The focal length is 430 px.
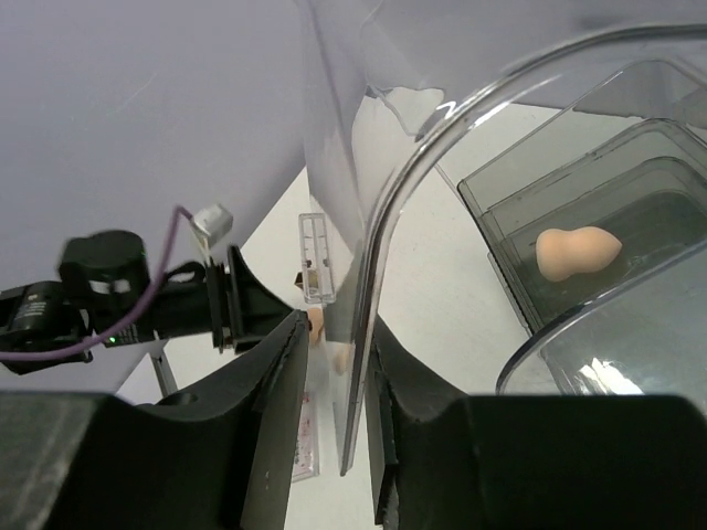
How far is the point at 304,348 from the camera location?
0.144m

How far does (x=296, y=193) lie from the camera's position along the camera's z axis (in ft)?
2.839

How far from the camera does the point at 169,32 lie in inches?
28.32

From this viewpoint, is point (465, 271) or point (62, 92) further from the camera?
point (62, 92)

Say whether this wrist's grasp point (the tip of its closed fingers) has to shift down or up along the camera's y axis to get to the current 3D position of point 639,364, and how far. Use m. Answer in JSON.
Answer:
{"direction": "down", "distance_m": 0.063}

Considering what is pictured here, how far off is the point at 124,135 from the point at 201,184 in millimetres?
157

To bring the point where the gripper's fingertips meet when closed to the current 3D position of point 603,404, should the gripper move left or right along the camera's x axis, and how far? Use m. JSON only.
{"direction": "right", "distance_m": 0.026}

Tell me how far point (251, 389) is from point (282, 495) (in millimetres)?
37

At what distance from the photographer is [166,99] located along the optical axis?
75.5 centimetres

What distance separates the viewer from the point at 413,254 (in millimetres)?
600

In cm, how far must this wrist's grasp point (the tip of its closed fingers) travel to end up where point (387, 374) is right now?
6.0

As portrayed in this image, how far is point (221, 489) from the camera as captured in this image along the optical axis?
2.37 inches

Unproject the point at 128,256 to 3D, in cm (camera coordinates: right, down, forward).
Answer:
(-20.2, -1.3, 38.6)

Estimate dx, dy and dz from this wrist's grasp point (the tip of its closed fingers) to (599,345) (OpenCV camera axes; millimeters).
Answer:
(227, 50, 237)

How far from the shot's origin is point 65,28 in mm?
649

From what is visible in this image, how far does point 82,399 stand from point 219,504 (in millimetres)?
37

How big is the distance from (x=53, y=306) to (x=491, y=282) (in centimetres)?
45.3

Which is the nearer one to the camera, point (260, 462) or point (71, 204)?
point (260, 462)

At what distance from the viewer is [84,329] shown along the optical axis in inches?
16.25

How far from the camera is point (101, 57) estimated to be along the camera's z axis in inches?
26.94

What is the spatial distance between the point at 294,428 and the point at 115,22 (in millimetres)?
794

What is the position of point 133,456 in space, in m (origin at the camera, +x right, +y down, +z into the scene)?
(-0.020, 0.017, 0.039)

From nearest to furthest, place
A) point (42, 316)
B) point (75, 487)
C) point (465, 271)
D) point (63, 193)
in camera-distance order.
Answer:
point (75, 487)
point (42, 316)
point (465, 271)
point (63, 193)

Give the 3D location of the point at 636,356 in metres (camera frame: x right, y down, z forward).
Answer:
(0.244, 0.073, 0.369)

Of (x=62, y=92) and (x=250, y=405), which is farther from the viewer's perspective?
(x=62, y=92)

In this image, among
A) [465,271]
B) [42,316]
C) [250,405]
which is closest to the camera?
[250,405]

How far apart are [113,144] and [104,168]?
0.045 metres
